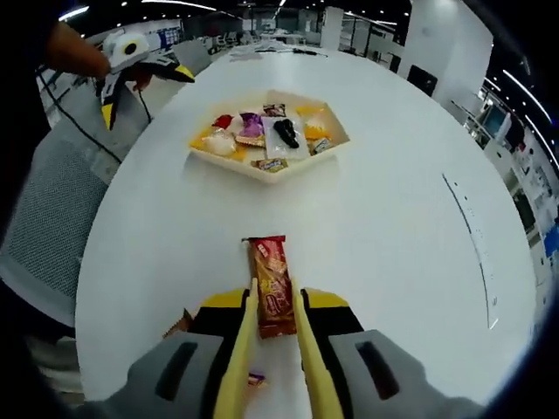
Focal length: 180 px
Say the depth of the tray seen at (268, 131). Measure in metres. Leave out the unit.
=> 0.227
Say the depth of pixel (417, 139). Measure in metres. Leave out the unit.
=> 0.290
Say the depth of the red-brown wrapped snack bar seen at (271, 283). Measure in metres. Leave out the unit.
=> 0.131
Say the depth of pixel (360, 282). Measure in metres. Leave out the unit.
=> 0.143
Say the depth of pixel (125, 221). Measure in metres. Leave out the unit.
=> 0.171
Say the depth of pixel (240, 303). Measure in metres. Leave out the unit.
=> 0.082
